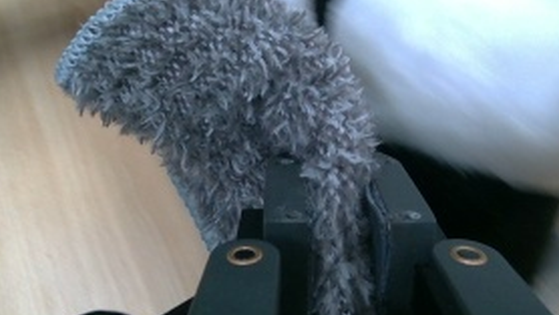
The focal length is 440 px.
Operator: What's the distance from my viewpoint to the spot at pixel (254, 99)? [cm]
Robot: about 10cm
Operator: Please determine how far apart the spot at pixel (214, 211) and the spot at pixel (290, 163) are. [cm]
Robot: about 3cm
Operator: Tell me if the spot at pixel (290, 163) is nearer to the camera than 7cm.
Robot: no
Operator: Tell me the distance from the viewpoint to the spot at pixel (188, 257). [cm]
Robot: about 20cm
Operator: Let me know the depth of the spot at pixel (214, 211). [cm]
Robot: about 11cm
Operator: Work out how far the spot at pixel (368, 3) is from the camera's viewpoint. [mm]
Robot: about 124mm
